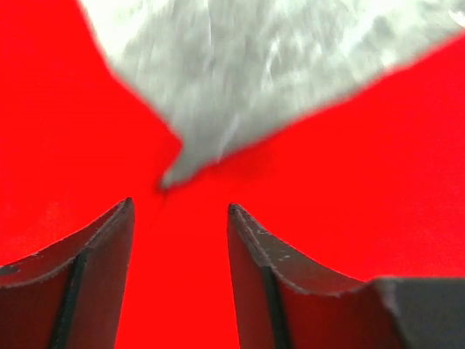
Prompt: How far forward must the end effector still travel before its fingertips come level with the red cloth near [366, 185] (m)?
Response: about 0.057m

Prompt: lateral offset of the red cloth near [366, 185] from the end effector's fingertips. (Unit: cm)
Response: right by 11.9cm

